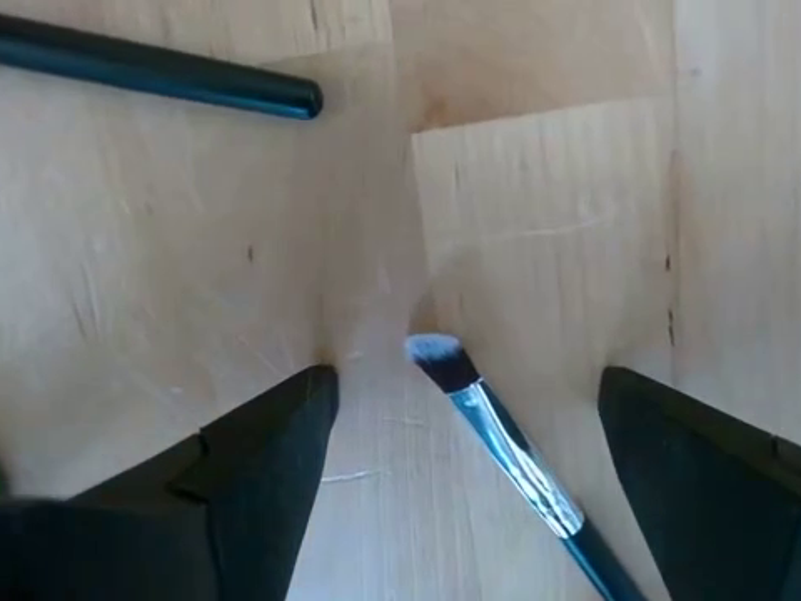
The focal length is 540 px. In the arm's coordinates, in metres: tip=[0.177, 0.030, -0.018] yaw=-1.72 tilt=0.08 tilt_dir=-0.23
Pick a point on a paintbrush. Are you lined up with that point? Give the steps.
Paintbrush: pixel (439, 356)
Going straight down, the gripper lands at: (472, 388)
Gap right in the image: about -0.007 m
Gap up in the image: about 0.008 m
Image right, in the arm's axes = (cos(yaw), sin(yaw)) = (cos(-1.72), sin(-1.72)) = (-0.149, -0.989)
Image up, in the arm's axes = (-sin(yaw), cos(yaw)) = (0.989, -0.149)
Move = gap right * image right + gap up * image up = -0.007 * (-0.149, -0.989) + 0.008 * (0.989, -0.149) = (0.009, 0.006) m
Target = tip + move = (0.177, 0.030) + (0.009, 0.006) = (0.186, 0.036) m
Length of the move = sqrt(0.009^2 + 0.006^2) = 0.011 m
Lined up (within 0.02 m)? 0.011 < 0.02, so yes
